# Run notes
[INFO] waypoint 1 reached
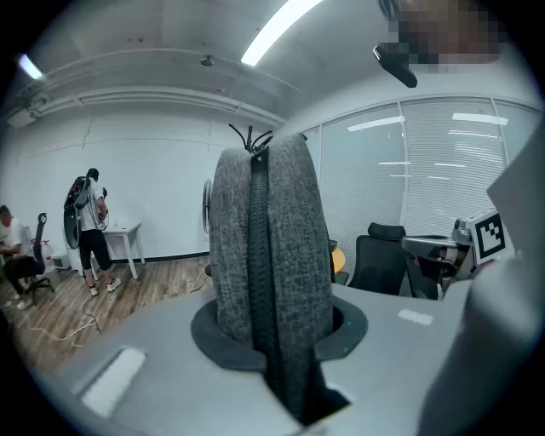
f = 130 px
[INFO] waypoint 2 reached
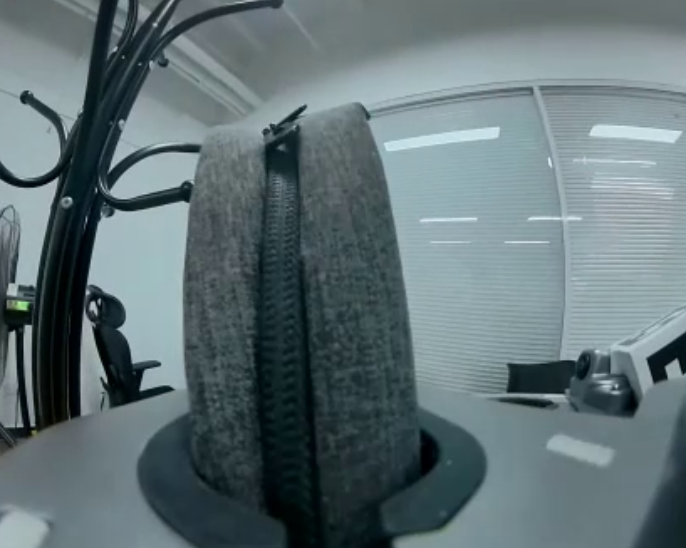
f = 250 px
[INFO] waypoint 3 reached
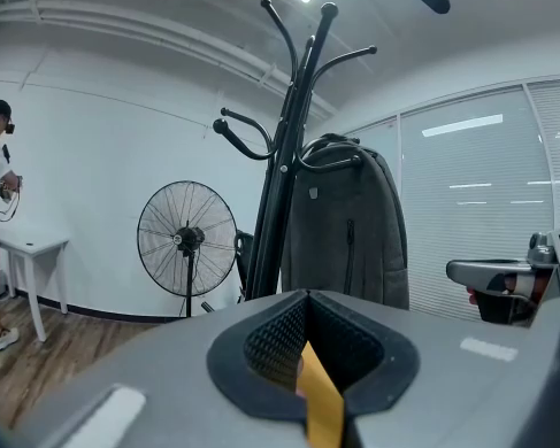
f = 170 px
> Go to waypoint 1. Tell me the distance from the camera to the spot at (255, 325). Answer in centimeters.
6.3 cm
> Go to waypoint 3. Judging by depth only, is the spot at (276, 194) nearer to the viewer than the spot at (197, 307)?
yes
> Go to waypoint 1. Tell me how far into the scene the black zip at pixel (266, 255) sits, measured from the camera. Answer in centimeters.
7.0 cm
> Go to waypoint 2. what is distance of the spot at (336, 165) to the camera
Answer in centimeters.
7.0 cm
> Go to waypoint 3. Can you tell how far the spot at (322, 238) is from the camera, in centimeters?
32.8 cm
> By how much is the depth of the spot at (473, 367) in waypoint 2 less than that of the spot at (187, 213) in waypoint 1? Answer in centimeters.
85.4 cm
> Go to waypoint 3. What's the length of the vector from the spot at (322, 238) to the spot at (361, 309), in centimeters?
25.2 cm
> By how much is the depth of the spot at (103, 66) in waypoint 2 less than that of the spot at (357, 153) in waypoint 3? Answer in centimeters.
14.2 cm
